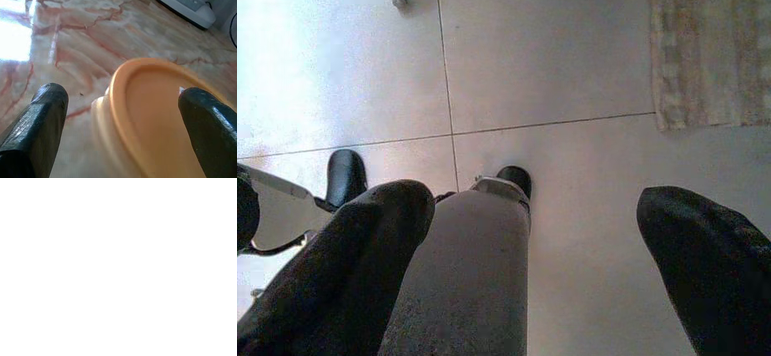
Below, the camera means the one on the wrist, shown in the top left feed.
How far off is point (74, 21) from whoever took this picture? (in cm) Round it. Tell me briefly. From the lens, point (74, 21) is about 28 cm away.
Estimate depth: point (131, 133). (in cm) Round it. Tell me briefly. The distance from the camera to point (131, 133) is 9 cm.
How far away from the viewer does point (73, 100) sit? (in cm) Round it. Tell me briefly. Point (73, 100) has a depth from the camera of 17 cm.
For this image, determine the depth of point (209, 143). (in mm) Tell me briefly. The z-distance from the camera to point (209, 143) is 75 mm.
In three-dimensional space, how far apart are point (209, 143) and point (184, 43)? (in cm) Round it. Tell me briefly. The distance separating point (209, 143) and point (184, 43) is roughly 41 cm.
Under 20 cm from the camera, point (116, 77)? Yes
